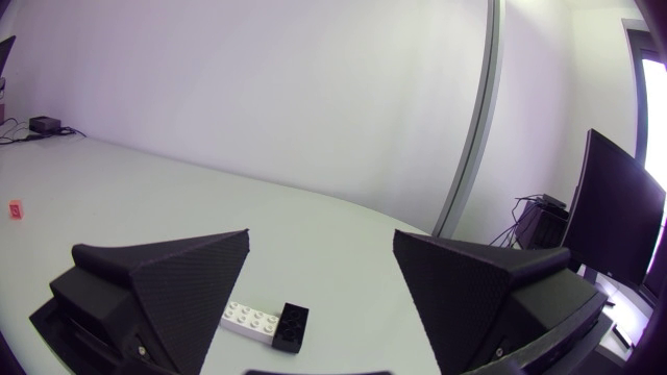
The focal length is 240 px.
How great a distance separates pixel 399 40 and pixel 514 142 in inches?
31.89

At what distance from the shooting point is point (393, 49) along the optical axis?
0.724 meters

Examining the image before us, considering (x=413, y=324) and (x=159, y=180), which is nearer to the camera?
(x=413, y=324)

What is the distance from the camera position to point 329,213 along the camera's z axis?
26.12 inches

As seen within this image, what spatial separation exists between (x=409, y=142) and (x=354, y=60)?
1.142ft

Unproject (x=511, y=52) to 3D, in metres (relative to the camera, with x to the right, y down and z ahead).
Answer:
(0.942, -0.621, 0.798)

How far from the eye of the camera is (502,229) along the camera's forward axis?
1.079m

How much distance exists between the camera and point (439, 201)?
91.5 cm

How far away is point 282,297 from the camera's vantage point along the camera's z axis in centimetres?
30.1

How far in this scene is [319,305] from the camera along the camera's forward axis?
0.303 metres

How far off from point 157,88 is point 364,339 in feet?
2.997

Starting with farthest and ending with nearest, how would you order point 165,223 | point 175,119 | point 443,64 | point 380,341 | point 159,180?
point 443,64 → point 175,119 → point 159,180 → point 165,223 → point 380,341

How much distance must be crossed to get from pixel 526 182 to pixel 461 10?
1.016 meters

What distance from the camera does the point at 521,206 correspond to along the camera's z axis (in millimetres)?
1039

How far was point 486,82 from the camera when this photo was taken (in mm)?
558

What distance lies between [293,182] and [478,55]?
939 mm

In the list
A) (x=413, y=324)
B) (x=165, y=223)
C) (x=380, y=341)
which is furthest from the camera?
(x=165, y=223)

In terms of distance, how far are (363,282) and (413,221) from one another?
0.616 meters

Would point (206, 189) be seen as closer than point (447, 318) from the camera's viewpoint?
No

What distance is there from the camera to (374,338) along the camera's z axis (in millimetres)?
258

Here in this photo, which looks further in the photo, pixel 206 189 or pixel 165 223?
pixel 206 189

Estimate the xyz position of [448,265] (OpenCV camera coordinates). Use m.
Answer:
(0.041, 0.029, 0.066)

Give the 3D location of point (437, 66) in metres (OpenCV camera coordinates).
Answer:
(0.426, -0.414, 0.760)
